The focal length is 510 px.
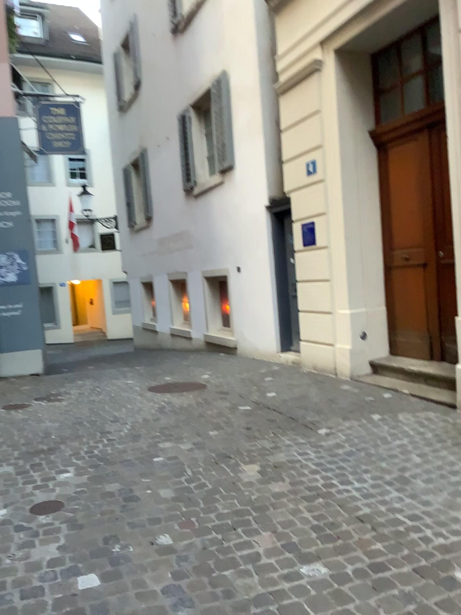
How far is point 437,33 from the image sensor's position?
4254 millimetres

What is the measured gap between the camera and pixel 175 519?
2.66 metres

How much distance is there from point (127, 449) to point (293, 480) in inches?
50.3

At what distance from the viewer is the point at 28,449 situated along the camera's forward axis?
12.2 feet

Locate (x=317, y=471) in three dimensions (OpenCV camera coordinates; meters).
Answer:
(0.56, 1.09, 3.27)

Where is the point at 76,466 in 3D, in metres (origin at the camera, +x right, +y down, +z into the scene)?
(-1.01, 1.10, 3.39)

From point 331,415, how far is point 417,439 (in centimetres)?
82

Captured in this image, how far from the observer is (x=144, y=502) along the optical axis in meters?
2.86

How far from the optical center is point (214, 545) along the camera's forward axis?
240cm

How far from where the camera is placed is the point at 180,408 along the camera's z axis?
488 centimetres

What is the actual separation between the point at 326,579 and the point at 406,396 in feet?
9.73

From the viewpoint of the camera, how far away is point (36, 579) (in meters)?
2.16

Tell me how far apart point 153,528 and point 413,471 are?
5.51ft

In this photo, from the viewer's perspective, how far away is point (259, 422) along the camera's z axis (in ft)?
14.2

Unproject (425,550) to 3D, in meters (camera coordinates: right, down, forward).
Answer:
(0.89, 1.14, 2.34)

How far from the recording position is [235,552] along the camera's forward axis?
2340 mm
